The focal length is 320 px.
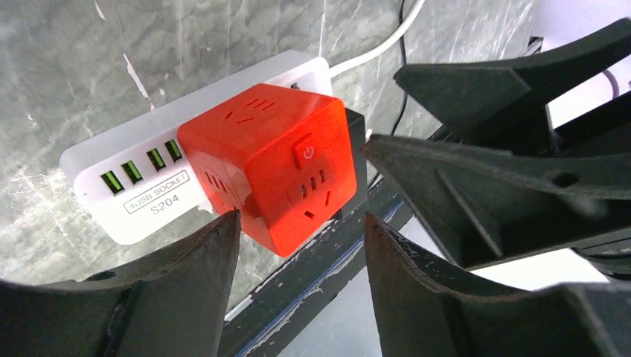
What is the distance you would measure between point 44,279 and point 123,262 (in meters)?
0.039

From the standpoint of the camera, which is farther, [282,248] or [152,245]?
[152,245]

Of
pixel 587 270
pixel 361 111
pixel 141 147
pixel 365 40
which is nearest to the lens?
pixel 141 147

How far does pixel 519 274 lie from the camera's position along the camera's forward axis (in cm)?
48.2

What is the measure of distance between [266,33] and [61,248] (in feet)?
0.563

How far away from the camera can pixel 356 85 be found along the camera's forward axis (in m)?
0.284

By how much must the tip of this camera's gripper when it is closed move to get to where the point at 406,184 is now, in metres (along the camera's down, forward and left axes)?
(-0.015, 0.007, -0.051)

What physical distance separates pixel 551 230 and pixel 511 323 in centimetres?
11.5

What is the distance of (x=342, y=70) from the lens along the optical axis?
0.261 metres

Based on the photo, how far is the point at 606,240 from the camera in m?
0.119

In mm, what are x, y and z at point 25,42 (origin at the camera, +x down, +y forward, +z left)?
(-57, 132, 120)

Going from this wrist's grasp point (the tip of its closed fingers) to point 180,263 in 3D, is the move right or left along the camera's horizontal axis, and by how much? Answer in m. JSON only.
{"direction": "left", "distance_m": 0.029}

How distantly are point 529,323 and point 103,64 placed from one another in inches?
7.34

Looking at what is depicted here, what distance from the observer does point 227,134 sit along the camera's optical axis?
13.8 cm

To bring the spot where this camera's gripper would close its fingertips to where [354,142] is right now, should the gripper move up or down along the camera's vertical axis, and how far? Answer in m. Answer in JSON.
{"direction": "up", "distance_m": 0.040}

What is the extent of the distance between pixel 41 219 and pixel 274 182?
126 millimetres

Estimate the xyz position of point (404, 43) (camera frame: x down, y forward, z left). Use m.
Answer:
(-0.132, 0.309, -0.087)

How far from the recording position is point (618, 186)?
0.107 meters

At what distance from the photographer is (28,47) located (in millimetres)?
133

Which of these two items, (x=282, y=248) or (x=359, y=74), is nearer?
(x=282, y=248)

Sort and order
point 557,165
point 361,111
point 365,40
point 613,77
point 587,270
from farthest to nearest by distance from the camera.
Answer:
point 613,77, point 587,270, point 361,111, point 365,40, point 557,165

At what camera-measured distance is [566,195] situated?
121 millimetres

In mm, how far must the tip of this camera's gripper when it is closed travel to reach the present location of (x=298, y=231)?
7

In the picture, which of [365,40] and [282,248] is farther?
[365,40]

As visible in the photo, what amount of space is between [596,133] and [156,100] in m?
0.238

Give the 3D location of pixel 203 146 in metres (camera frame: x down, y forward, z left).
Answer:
(-0.015, 0.142, 0.049)

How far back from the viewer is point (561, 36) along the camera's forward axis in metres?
0.561
